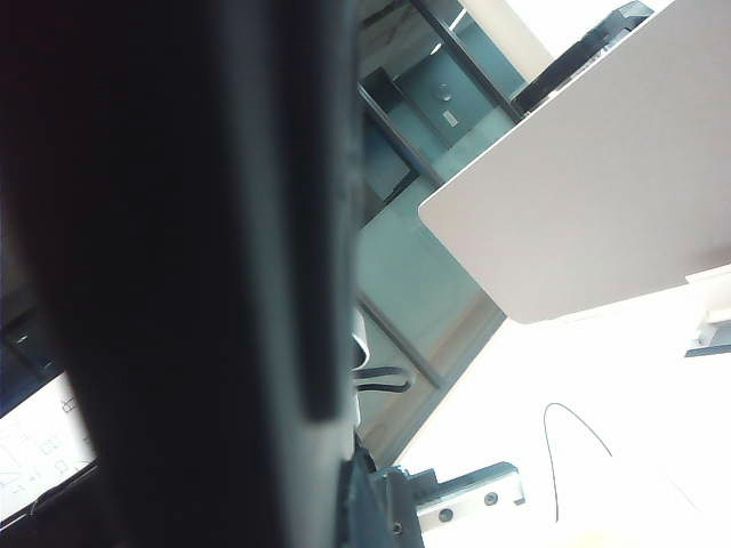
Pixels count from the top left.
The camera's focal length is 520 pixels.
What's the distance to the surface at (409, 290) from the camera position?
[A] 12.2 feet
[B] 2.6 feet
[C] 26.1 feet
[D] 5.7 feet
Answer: A
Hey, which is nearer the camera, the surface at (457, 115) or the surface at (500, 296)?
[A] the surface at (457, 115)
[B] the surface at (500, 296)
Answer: B
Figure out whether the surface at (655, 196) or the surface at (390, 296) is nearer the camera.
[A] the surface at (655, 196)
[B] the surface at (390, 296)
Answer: A
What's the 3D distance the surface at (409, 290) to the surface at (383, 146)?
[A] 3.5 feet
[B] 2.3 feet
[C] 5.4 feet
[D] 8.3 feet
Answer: A
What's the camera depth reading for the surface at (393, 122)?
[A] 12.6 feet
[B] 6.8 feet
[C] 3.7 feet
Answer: A
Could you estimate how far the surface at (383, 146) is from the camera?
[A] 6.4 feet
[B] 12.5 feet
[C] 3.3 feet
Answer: B
